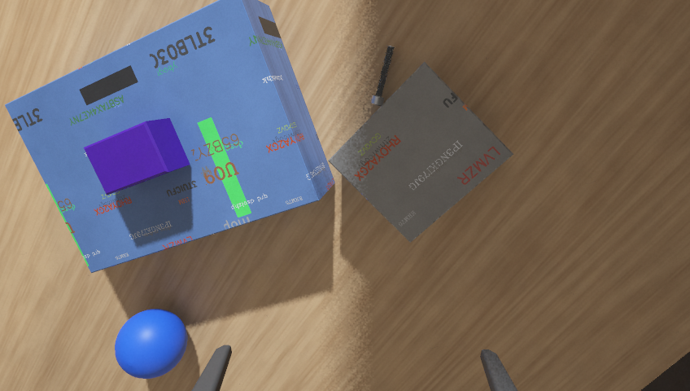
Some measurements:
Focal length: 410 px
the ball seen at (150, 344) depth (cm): 33.1
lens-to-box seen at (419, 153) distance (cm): 25.2
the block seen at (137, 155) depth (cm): 25.3
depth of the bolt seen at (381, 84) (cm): 28.7
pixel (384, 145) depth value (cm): 25.4
